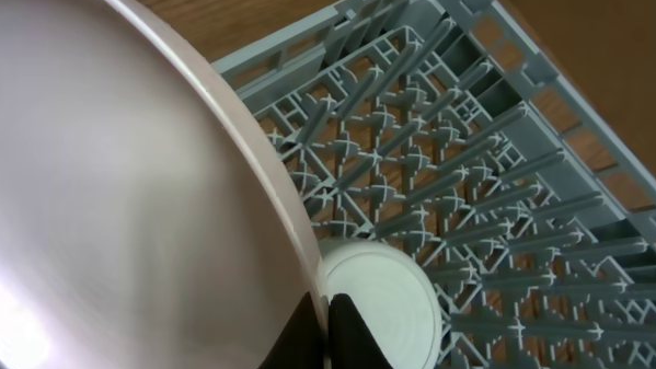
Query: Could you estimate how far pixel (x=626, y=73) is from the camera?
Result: roughly 46.2 centimetres
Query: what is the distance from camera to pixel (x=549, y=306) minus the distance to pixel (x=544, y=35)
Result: roughly -14.6 centimetres
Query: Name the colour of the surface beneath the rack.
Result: The surface beneath the rack is brown.
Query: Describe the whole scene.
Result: A grey plastic dish rack with rows of upright prongs sits on a brown wooden surface. A large, smooth, pale object with a curved rim fills the left side of the view, and a white round object sits in the rack beside it. The dark tips of a gripper are visible at the bottom edge.
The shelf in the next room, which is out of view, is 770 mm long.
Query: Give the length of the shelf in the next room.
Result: 770 mm
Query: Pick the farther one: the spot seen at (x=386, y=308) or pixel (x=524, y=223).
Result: pixel (x=524, y=223)
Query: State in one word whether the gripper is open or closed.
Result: Closed
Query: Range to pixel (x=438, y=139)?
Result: roughly 38.1 centimetres
